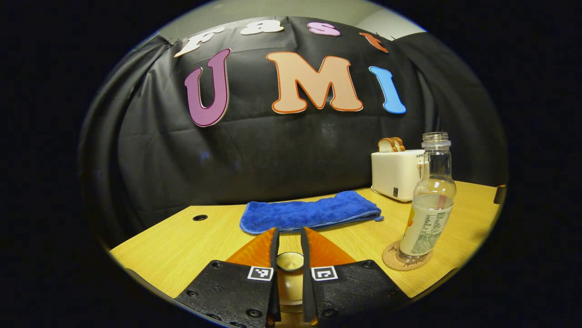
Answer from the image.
Find a folded blue towel. Give the pixel, then the depth in centimetres. Return JSON.
Answer:
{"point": [311, 212], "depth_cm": 31.6}
Is it the case that the point at column 210, row 238 is closer to the camera than the point at column 247, row 131? Return JSON.
Answer:
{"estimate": true}
please estimate depth for the point at column 353, row 168
Give it in centimetres. Return JSON.
Answer:
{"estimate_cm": 51.4}
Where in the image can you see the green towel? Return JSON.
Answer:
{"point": null}
